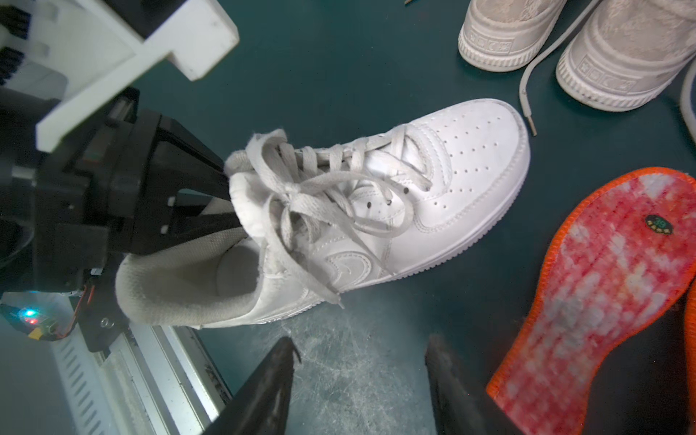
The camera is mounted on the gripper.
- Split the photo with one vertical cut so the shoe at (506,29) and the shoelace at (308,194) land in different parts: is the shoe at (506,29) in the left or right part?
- Right.
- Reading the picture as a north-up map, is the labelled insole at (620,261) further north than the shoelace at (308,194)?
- No.
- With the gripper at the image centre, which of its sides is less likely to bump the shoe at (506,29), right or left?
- Left.
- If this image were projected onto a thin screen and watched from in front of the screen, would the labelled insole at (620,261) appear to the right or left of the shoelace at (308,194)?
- Right.
